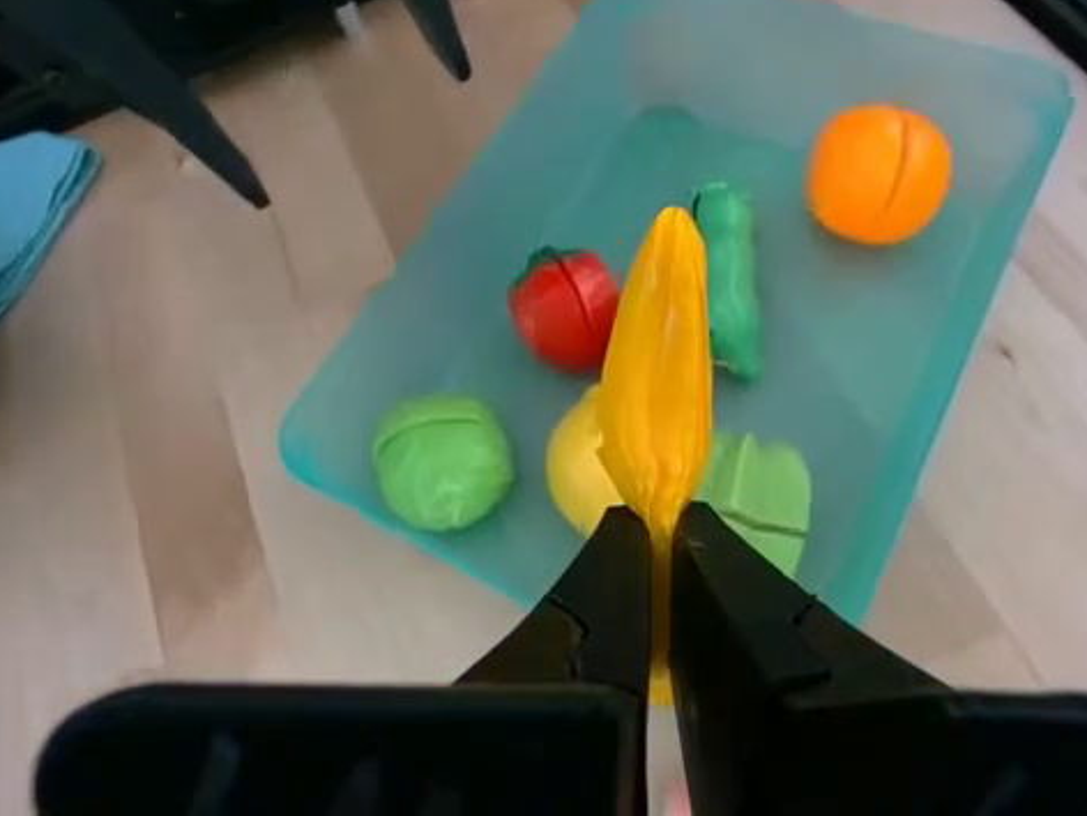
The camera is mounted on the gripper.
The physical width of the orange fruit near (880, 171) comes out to 5.3 cm.
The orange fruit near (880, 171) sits 28.4 cm from the camera.
